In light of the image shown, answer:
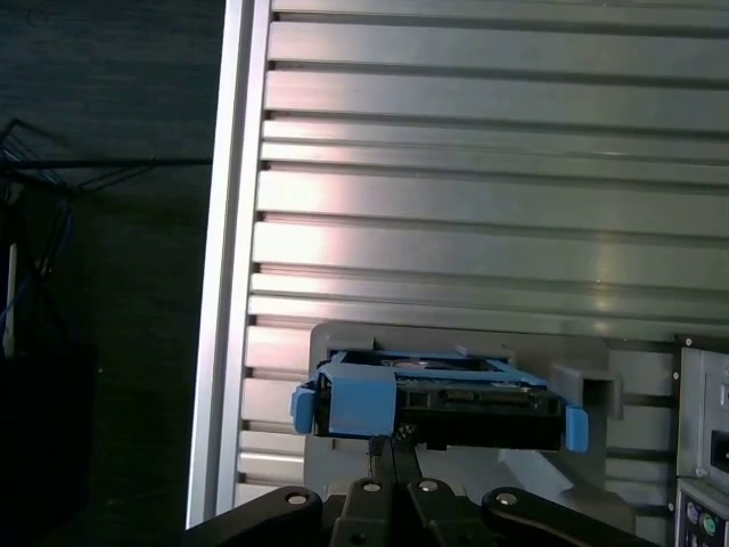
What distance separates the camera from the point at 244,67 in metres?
0.354

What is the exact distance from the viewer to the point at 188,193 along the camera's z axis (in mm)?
1191

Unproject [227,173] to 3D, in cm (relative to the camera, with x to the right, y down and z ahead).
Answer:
(-10.6, -8.1, 34.8)

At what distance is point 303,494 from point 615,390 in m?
0.251

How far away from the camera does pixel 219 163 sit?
34.9cm

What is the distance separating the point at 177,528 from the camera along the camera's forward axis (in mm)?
1154

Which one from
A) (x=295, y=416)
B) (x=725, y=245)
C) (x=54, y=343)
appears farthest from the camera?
(x=54, y=343)

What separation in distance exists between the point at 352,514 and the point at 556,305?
0.281 m

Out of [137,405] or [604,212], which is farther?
[137,405]

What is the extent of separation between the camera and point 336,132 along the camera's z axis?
0.347 m

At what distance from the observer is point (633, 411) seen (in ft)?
1.077

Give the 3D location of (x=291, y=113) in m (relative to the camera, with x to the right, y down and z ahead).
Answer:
(-0.057, -0.129, 0.350)

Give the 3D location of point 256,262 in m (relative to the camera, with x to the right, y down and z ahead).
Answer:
(-0.083, -0.012, 0.346)

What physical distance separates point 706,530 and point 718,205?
0.738 ft

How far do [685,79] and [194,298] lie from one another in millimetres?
1106

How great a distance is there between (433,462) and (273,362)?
13.9 cm

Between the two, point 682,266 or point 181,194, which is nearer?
point 682,266

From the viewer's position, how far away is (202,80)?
1212 millimetres

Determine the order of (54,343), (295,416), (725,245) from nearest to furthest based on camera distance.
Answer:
(295,416) → (725,245) → (54,343)

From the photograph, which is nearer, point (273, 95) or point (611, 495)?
point (611, 495)

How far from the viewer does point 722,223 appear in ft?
1.086

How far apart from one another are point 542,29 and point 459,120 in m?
0.095

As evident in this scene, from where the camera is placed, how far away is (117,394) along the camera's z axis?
1176 millimetres
